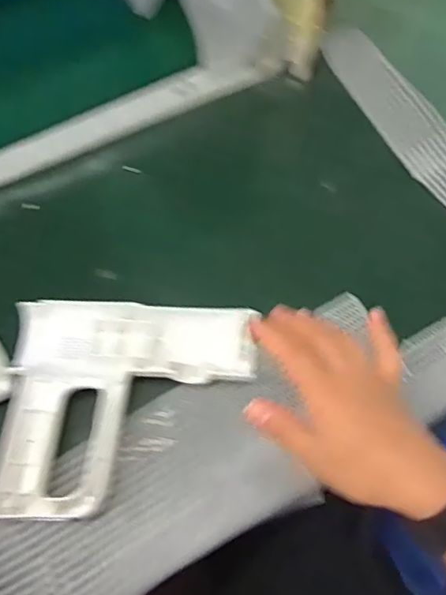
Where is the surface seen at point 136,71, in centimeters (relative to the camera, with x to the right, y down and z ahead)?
(-11.5, -30.2, 80.4)

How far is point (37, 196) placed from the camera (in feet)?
1.93

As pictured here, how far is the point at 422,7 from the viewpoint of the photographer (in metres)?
1.89

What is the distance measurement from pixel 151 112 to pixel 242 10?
0.488 feet

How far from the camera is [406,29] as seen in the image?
1905 millimetres

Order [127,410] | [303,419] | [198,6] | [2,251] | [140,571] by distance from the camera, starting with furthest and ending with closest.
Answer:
1. [198,6]
2. [2,251]
3. [127,410]
4. [140,571]
5. [303,419]

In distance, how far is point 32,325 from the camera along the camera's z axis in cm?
52.1

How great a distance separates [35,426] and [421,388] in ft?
1.11

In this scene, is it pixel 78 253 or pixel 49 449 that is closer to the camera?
pixel 49 449

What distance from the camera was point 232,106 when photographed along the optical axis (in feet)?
2.06

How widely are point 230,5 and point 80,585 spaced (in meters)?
0.59

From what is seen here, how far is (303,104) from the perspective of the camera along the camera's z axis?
2.078 ft

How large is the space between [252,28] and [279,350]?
0.41m

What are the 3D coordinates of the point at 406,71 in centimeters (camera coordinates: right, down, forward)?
(61.0, -74.2, 191.1)

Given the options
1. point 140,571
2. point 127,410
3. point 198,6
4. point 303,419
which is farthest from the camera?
point 198,6

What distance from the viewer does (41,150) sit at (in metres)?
0.61

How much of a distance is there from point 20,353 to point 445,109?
1783mm

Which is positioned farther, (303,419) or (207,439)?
(207,439)

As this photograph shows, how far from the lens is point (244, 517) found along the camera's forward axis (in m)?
0.45

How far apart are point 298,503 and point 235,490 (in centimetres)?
6.7

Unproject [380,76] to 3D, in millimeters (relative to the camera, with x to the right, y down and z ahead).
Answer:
(179, -247, 654)

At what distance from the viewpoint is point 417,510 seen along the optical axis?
318 mm

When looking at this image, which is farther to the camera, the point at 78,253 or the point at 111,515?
the point at 78,253
